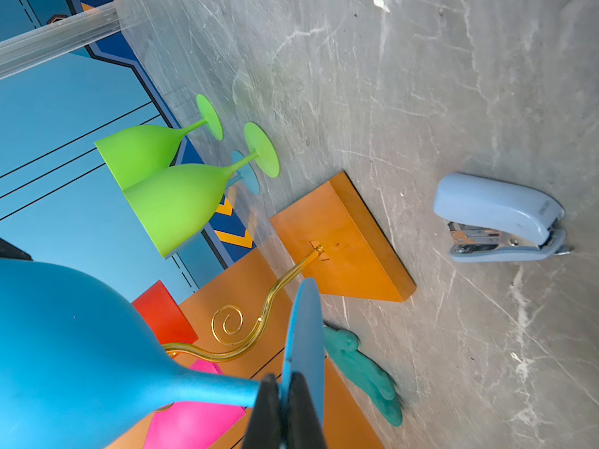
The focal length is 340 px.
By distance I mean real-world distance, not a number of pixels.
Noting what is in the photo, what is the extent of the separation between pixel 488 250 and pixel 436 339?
0.566ft

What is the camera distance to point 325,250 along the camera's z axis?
38.7cm

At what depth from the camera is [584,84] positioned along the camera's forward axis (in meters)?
0.140

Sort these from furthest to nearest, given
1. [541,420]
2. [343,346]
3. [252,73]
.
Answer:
[343,346]
[252,73]
[541,420]

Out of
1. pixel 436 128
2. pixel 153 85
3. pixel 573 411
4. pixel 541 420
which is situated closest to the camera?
pixel 436 128

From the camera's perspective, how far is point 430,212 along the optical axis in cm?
25.1

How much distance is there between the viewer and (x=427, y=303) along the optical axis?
1.048 feet

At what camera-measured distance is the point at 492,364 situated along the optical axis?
29.2cm

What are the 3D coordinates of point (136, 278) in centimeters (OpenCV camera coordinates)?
(-33.5, 10.1, 69.4)

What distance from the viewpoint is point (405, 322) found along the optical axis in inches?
14.66

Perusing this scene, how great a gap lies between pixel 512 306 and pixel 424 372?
0.194 meters

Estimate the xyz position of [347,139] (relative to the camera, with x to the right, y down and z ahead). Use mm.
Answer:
(39, -67, 280)

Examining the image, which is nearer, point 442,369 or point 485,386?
point 485,386

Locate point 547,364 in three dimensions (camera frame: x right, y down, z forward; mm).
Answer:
(165, 86, 244)

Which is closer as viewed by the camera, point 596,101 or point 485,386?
point 596,101

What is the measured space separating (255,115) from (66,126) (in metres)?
0.536

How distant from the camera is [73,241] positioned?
2.192ft

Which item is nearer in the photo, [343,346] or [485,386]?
[485,386]

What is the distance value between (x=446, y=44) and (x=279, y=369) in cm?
70.1

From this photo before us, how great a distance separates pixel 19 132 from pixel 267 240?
55.2 cm

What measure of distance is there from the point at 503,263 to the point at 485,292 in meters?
0.036

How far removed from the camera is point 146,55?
64.4 cm

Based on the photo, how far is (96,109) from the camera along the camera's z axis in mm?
716
